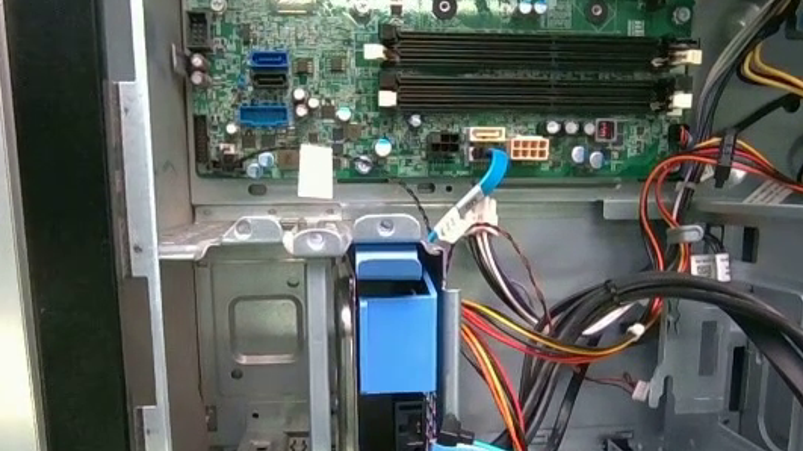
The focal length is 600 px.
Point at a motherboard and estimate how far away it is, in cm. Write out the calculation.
Location: (407, 38)
Edge pixels: (186, 43), (691, 43)
Size in the image = 691 - 186 = 505 px
Real size: about 24.4 cm
Distance from the camera = focal length * real size / size in the image = 600 * 24.4 / 505 = 29.0 cm
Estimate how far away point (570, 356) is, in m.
0.265
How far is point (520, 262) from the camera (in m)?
0.327
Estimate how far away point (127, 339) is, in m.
0.145
